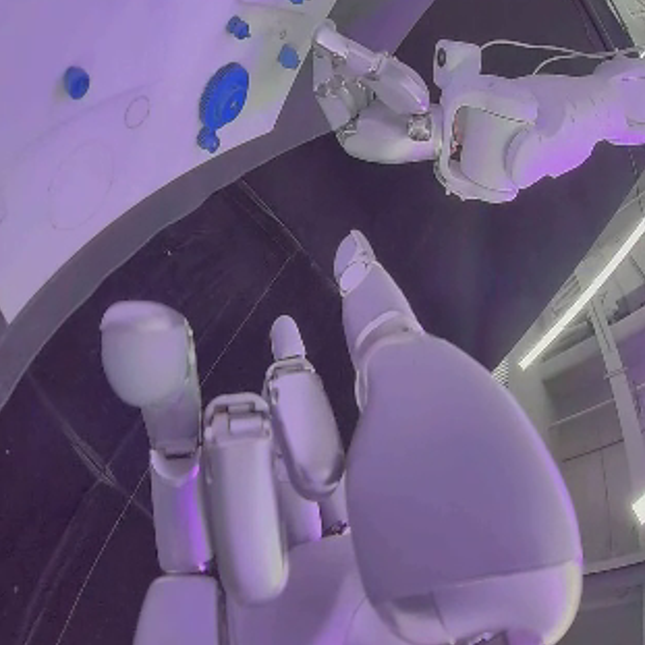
Calculate the distance from point [216, 92] to point [307, 166]. [inches] Digits only.
32.2
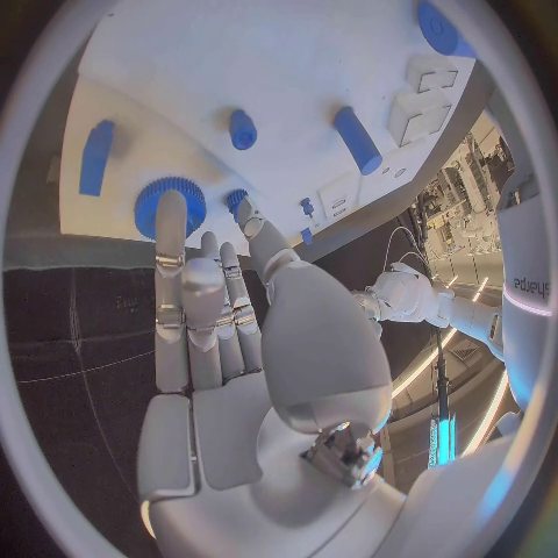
Calculate the distance from the gear near [149, 209] to point [370, 209]. [inches] Digits only.
16.9
